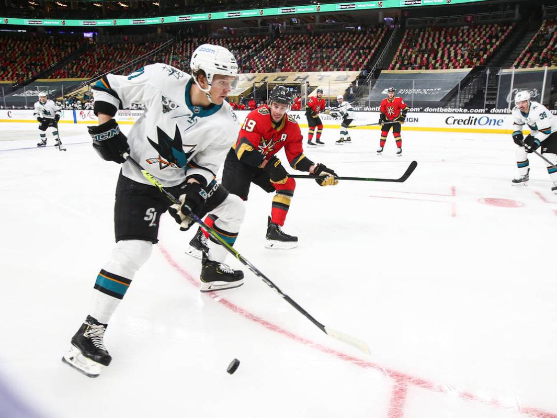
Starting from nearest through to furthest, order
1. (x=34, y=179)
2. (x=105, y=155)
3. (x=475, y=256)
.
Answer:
(x=105, y=155) < (x=475, y=256) < (x=34, y=179)

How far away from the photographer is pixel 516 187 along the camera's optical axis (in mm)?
5517

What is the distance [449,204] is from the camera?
15.1ft

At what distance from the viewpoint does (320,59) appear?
867 inches

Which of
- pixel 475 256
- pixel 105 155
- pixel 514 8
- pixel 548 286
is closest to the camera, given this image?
pixel 105 155

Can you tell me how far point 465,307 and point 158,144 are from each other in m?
1.84

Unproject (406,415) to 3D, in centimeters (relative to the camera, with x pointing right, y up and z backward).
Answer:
(46, -75, -151)

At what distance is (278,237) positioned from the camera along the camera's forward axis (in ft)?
10.8

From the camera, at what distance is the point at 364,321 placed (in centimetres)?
215

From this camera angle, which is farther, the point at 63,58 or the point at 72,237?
the point at 63,58

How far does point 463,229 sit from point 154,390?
3036 mm

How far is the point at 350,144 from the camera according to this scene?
10659 millimetres

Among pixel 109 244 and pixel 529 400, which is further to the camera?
pixel 109 244

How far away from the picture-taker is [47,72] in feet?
89.5

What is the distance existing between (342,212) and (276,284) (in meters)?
1.90

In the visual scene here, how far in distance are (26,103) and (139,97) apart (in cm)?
2013

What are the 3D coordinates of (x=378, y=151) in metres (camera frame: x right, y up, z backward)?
(2.12, 1.22, -8.79)

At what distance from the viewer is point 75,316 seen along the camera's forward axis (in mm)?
2203

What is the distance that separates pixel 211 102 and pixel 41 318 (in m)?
1.42

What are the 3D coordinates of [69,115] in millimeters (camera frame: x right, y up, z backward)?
(-8542, 3832, -17123)

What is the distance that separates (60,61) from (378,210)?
30.2m

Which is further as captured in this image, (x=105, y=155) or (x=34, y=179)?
(x=34, y=179)

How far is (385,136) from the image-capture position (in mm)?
8727
